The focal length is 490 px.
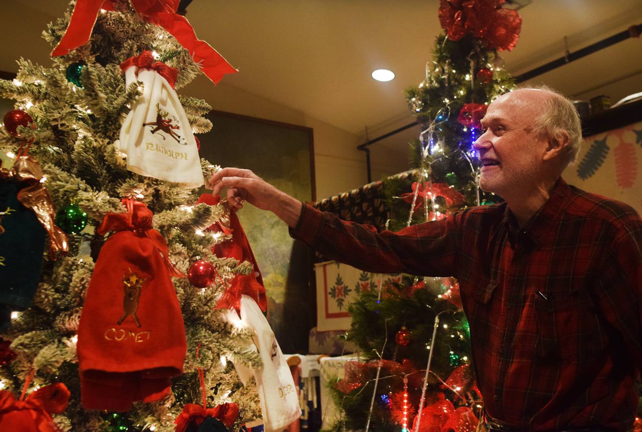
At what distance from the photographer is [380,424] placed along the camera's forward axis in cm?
220

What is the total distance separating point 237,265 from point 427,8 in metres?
2.85

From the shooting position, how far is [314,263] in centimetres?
491

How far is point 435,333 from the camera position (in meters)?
2.17

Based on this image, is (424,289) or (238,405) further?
(424,289)

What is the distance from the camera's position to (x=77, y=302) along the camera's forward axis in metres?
1.09

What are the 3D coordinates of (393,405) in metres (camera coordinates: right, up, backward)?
(0.33, -0.86, -2.21)

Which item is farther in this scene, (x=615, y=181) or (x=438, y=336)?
(x=615, y=181)

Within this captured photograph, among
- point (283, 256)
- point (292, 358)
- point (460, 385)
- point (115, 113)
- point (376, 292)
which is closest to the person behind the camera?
point (115, 113)

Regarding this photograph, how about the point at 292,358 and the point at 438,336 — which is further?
the point at 292,358

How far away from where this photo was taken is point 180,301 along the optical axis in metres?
1.25

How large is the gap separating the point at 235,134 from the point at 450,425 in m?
3.40

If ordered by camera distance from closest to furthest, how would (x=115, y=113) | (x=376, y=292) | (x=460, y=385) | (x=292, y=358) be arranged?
(x=115, y=113)
(x=460, y=385)
(x=376, y=292)
(x=292, y=358)

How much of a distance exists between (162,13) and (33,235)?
766 mm

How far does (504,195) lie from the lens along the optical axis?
136 cm

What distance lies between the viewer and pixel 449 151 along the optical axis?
8.01 feet

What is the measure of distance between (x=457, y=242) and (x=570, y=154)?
1.31 ft

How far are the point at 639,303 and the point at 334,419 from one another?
171cm

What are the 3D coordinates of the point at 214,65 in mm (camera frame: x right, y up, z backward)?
(-345, 486, -1591)

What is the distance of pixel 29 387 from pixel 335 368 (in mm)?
2462

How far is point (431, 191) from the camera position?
238cm

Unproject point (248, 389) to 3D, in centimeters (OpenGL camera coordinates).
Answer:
(-21, -49, -140)

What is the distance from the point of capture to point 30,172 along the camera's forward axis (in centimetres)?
105
